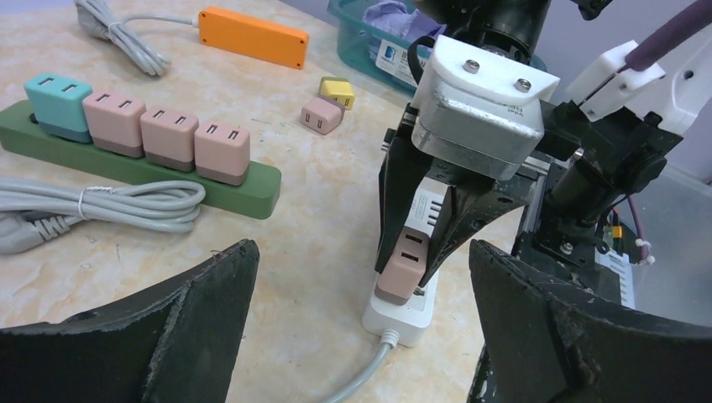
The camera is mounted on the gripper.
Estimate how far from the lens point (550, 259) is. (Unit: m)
About 0.402 metres from the camera.
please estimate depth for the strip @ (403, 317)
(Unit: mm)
Looks like 272 millimetres.
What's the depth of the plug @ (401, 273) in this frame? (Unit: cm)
The camera is 25.0 centimetres from the plug @ (401, 273).
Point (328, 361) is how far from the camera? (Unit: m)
It's about 0.265 metres away.
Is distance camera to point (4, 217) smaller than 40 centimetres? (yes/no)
yes
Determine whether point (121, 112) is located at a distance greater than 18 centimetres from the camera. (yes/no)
yes
